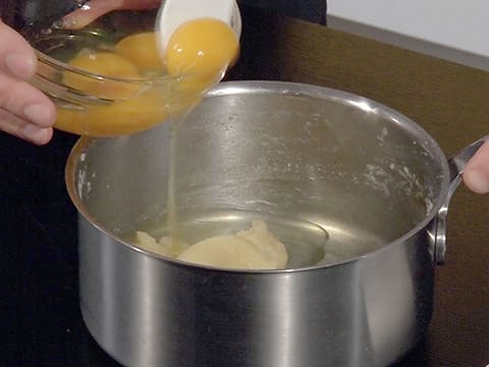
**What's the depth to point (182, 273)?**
60.1 cm.

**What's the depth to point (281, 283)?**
59.7 cm.

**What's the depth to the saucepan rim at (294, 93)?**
75.0 cm.

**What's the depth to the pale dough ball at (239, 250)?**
71.7 cm.

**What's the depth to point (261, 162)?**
79.2 cm.

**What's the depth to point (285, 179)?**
79.6 cm.

